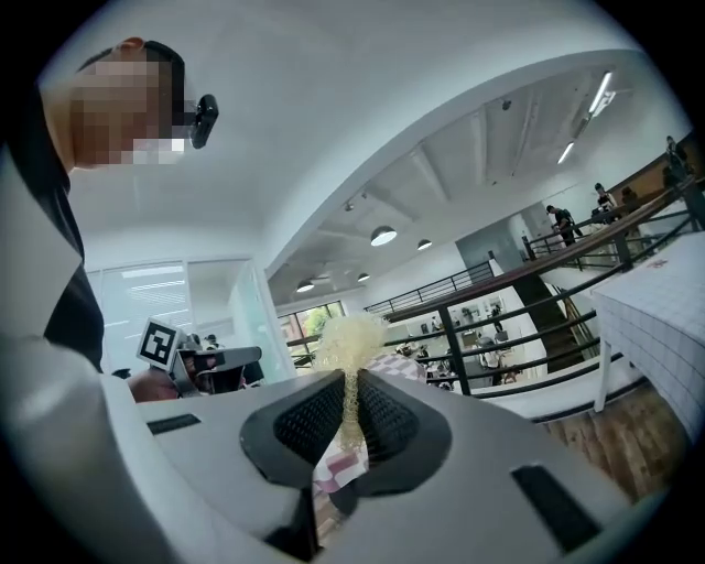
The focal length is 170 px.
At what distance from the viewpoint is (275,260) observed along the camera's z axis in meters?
2.235

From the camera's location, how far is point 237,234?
85.11 inches

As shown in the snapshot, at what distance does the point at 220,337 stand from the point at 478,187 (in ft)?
27.647

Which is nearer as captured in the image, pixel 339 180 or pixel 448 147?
pixel 339 180

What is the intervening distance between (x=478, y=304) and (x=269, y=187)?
6477mm

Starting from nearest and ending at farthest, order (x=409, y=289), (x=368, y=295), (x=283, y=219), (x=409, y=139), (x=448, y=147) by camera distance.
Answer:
(x=409, y=139) → (x=283, y=219) → (x=448, y=147) → (x=409, y=289) → (x=368, y=295)

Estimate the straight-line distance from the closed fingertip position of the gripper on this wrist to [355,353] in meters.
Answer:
0.012

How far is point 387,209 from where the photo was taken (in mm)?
4449

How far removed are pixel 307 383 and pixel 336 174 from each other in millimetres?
1659

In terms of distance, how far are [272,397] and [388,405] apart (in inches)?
2.18

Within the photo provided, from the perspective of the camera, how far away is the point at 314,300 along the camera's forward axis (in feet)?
20.854

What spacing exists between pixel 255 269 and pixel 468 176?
5.701 m

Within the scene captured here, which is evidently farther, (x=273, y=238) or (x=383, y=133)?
(x=273, y=238)

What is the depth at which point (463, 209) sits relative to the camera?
458.4cm

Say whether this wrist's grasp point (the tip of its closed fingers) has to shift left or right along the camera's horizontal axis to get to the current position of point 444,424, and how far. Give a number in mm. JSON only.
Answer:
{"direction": "right", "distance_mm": 39}

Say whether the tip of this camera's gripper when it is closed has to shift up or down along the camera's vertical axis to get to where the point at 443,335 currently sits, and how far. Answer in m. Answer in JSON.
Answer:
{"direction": "down", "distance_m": 0.288}

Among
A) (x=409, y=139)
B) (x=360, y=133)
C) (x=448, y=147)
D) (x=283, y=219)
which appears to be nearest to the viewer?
(x=409, y=139)

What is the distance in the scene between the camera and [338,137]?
1293 millimetres

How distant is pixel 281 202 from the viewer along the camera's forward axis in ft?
6.581

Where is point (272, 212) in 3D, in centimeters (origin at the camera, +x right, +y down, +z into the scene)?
(-117.9, -110.0, 219.2)

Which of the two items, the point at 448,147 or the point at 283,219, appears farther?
the point at 448,147

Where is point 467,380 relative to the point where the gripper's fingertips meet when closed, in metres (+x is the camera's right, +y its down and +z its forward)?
(0.775, 0.576, 0.777)

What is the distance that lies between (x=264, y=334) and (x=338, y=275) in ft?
14.168

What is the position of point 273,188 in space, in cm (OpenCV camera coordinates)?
(-115.3, -143.1, 209.1)

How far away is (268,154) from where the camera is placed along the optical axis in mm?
1726

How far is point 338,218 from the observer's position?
4227mm

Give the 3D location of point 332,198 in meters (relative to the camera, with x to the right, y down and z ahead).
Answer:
(-0.191, -0.827, 1.450)
